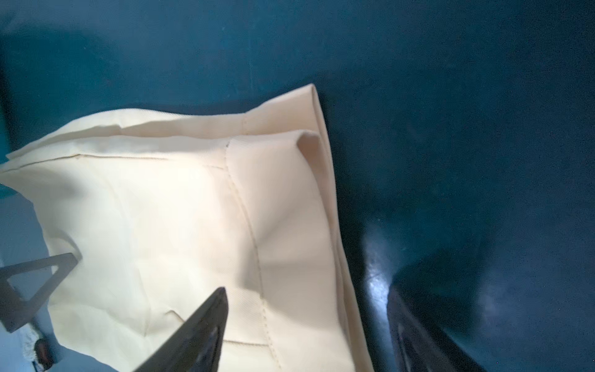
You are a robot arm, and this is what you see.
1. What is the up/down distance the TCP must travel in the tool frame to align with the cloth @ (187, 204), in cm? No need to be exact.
Up 3 centimetres
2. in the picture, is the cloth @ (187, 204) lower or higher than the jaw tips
Higher
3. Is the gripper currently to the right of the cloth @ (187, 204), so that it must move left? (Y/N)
Y
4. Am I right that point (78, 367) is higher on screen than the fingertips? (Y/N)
N
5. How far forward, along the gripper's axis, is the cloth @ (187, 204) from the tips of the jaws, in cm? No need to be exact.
3 centimetres
